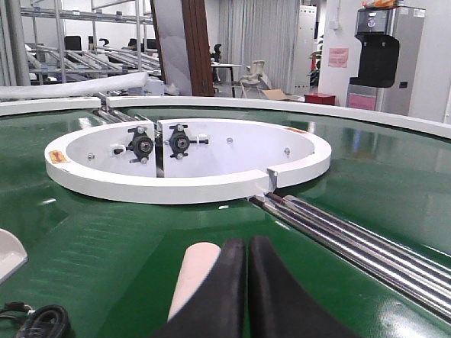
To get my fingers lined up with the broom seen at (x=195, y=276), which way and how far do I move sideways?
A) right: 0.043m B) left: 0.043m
B) left: 0.043m
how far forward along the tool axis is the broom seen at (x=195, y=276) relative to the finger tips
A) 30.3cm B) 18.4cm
B) 18.4cm
